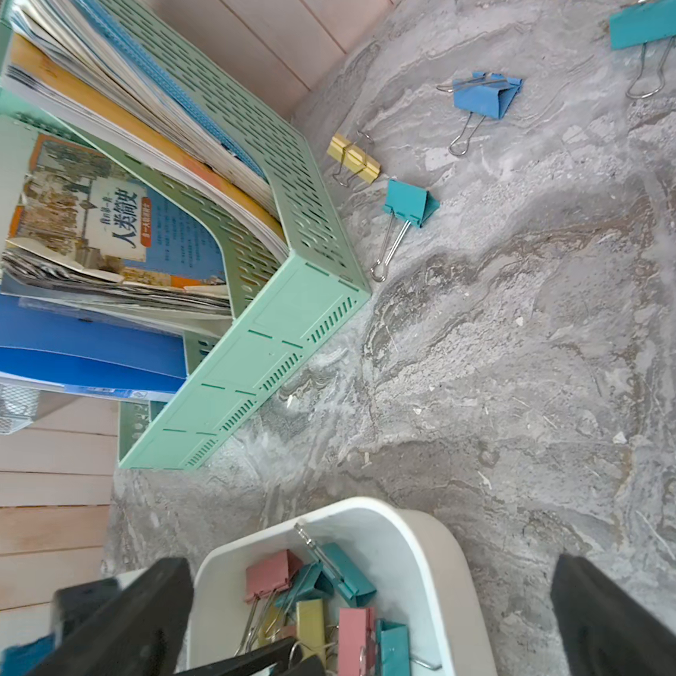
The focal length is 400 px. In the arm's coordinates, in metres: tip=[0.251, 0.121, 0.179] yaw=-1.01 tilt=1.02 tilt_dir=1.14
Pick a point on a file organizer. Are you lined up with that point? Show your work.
File organizer: pixel (296, 301)
Where the gripper would land if it went straight down: (586, 535)
Gap right in the image: about -0.181 m
Gap up in the image: about 0.162 m
Image right, in the arm's axes = (cos(yaw), sin(yaw)) = (cos(-1.01), sin(-1.01)) = (0.532, -0.847)
Image up, in the arm's axes = (-sin(yaw), cos(yaw)) = (0.847, 0.532)
Move = gap right * image right + gap up * image up = -0.181 * (0.532, -0.847) + 0.162 * (0.847, 0.532) = (0.041, 0.239) m
New position = tip + move = (0.251, 0.121) + (0.041, 0.239) = (0.292, 0.360) m
Distance to move = sqrt(0.041^2 + 0.239^2) = 0.242 m
Lined up (within 0.02 m)? 0.242 >= 0.02, so no
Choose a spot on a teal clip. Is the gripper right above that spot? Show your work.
Teal clip: pixel (395, 675)
Where the gripper would land if it went straight down: (586, 535)
Gap right in the image: about -0.117 m
Gap up in the image: about -0.080 m
Image right, in the arm's axes = (cos(yaw), sin(yaw)) = (cos(-1.01), sin(-1.01)) = (0.532, -0.847)
Image up, in the arm's axes = (-sin(yaw), cos(yaw)) = (0.847, 0.532)
Move = gap right * image right + gap up * image up = -0.117 * (0.532, -0.847) + (-0.080) * (0.847, 0.532) = (-0.130, 0.057) m
New position = tip + move = (0.251, 0.121) + (-0.130, 0.057) = (0.121, 0.178) m
Distance to move = sqrt((-0.130)^2 + 0.057^2) = 0.142 m
Lined up (within 0.02 m)? 0.142 >= 0.02, so no
